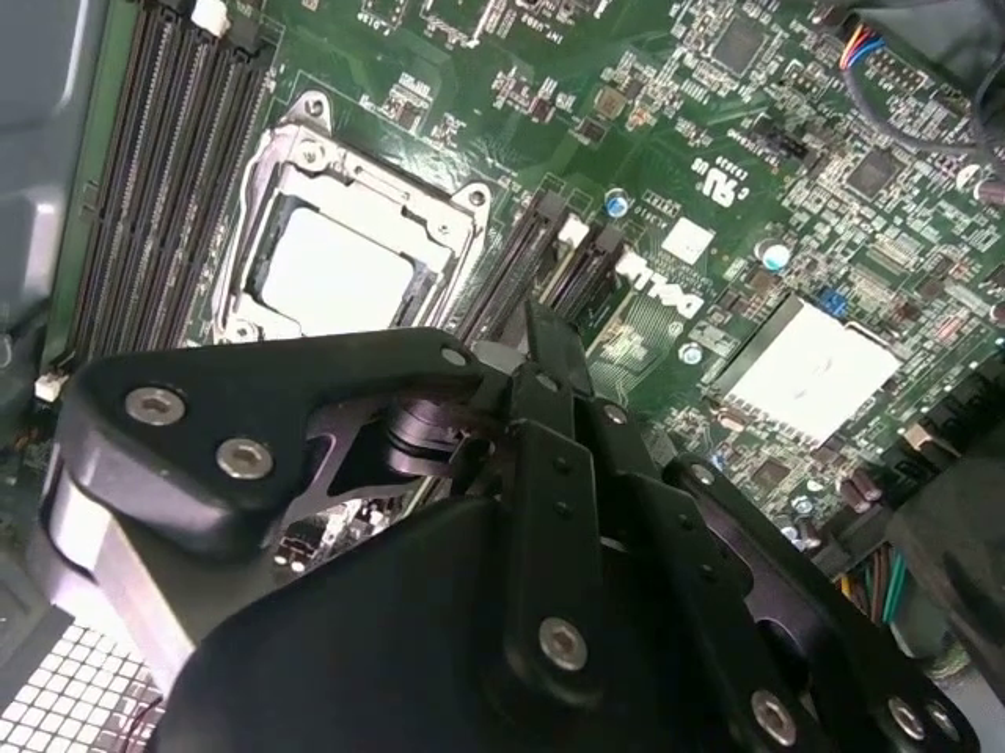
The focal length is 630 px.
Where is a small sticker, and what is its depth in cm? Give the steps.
Position in the image: (688, 239)
Endpoints: (671, 231), (704, 250)
Apparent size = √((704 − 671)² + (250 − 231)²) = 38 px
Real size ≈ 1.3 cm
Distance from the camera = focal length × real size / apparent size = 630 × 1.3 / 38 = 21.6 cm
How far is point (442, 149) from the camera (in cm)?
19.2
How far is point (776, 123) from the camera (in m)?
0.182
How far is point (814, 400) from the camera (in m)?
0.219
